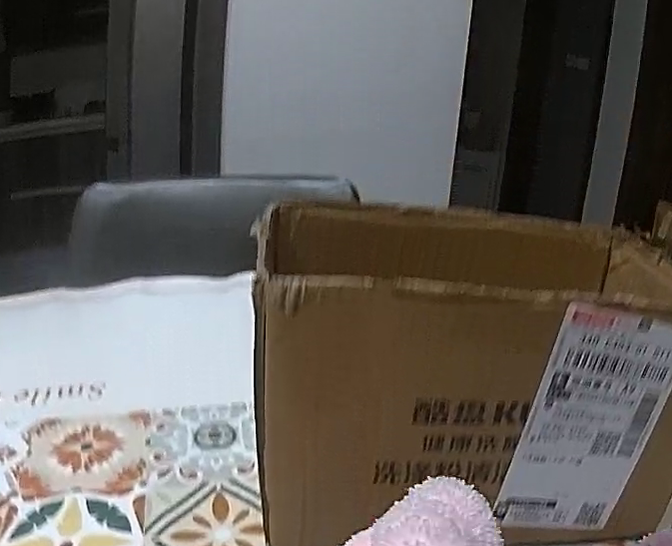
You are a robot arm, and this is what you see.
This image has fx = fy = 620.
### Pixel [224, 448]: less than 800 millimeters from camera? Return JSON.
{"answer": true}

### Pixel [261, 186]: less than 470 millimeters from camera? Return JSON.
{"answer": false}

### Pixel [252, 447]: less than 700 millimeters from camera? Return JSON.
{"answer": true}

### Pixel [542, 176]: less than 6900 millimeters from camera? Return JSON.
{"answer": true}

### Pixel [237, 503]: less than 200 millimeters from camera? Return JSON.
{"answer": false}

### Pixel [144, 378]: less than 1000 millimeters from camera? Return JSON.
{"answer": true}

